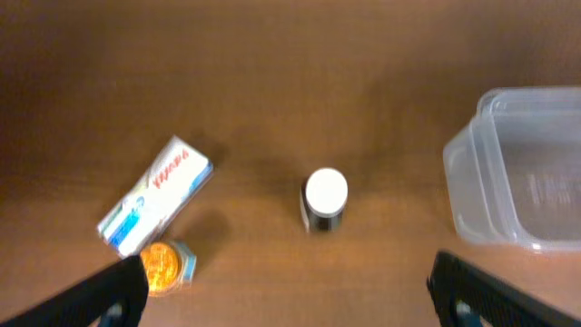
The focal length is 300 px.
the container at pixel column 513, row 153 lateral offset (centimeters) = 25.6 to the right
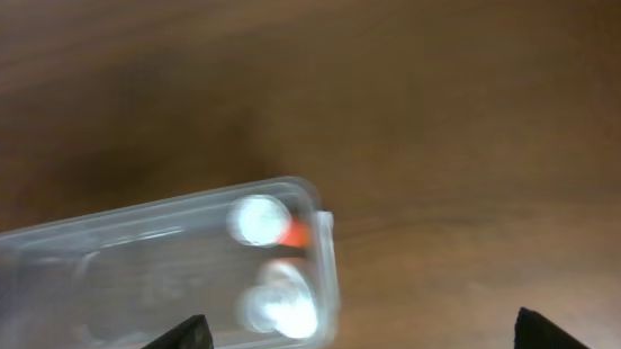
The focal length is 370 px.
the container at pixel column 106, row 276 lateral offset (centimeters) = 27.4 to the left
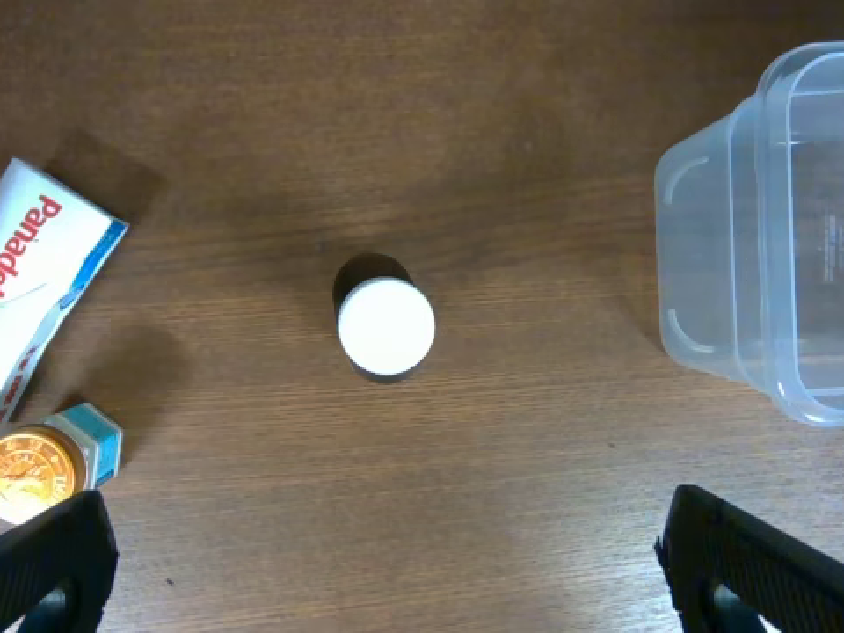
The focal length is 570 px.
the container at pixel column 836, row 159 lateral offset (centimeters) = 23.3 to the right
